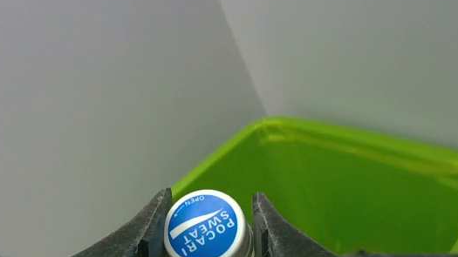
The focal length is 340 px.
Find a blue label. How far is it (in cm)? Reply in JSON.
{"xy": [202, 225], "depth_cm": 11.6}
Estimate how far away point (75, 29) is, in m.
0.36
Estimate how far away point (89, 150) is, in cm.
41.3
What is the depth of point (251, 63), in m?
0.49
